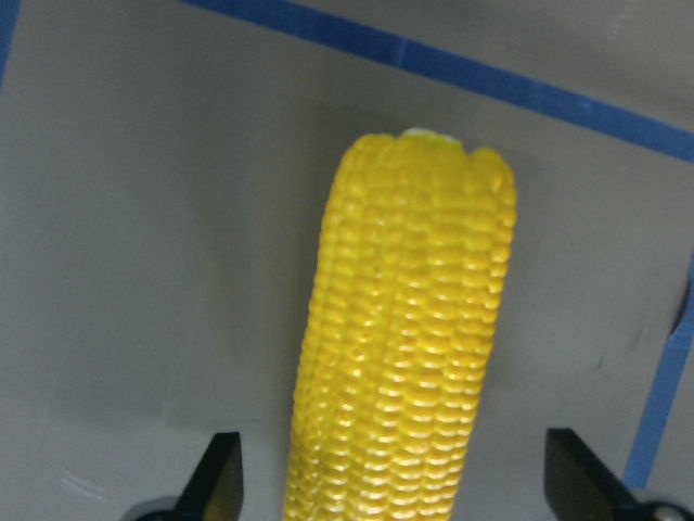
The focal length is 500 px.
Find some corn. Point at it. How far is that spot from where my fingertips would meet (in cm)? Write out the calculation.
Where the fingertips would meet: at (388, 442), depth ~ 16.0 cm
Corn: at (420, 216), depth ~ 11.8 cm
Forward = object depth - fingertip depth = 11.8 - 16.0 = -4.2 cm
Right of the fingertips ~ 0.4 cm
Down from the fingertips ~ -6.9 cm
Straight-line distance = sqrt(forward**2 + right**2 + down**2) = sqrt((-4.2)**2 + 0.4**2 + (-6.9)**2) = 8.1 cm
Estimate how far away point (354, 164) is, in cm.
12.5
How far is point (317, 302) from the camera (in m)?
0.132
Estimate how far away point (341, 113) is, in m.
0.157
